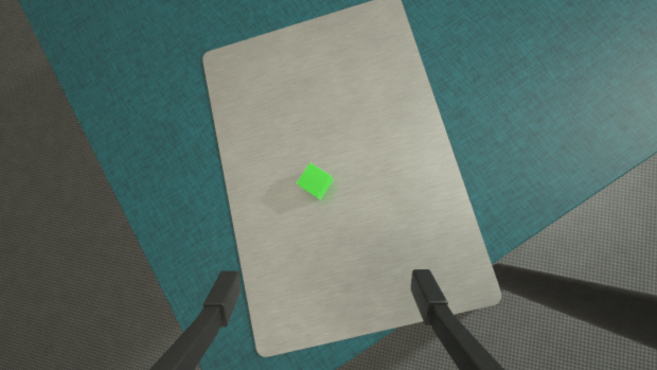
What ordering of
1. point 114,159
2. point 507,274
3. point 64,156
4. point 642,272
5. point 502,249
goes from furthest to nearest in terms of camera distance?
point 64,156
point 642,272
point 507,274
point 114,159
point 502,249

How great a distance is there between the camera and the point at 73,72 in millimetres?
492

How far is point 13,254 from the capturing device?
4.556 ft

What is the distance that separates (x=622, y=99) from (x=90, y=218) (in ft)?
5.800

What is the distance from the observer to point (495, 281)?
0.368 m

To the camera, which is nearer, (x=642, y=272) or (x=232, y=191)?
(x=232, y=191)

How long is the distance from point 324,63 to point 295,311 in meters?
0.342

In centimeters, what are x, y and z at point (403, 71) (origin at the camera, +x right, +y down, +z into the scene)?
(10.4, -15.8, 42.4)

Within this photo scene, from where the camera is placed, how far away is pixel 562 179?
38.1 cm

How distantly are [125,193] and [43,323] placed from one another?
1.404 metres

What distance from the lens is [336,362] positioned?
37.7 cm

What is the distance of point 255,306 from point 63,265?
145.8cm

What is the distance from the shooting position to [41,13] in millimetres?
519

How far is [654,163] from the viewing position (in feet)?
3.749

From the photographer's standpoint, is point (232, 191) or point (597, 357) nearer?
point (232, 191)

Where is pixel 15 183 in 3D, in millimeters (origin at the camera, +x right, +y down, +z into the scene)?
(-1490, -6, 1448)

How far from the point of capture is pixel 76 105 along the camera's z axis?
481mm
